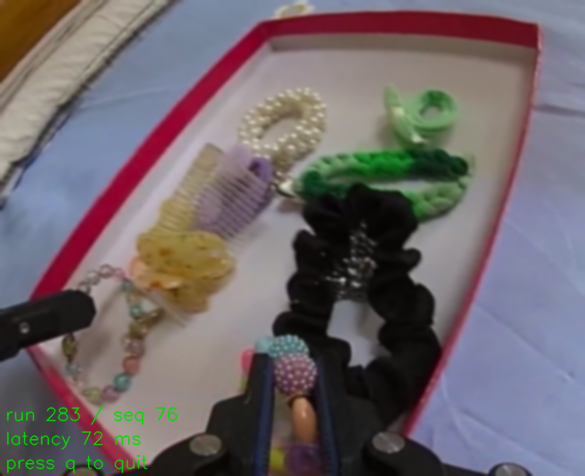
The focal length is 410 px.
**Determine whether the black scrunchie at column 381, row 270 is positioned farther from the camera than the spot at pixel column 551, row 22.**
no

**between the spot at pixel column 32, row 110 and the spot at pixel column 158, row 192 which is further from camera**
the spot at pixel column 32, row 110

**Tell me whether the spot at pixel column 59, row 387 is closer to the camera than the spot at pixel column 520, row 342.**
no

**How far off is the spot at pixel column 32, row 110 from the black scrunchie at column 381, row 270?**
49.8 cm

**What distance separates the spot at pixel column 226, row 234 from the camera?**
20.5 cm

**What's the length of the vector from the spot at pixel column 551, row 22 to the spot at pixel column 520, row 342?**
22.4 cm

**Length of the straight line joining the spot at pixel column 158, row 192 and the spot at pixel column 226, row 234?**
8.0 cm

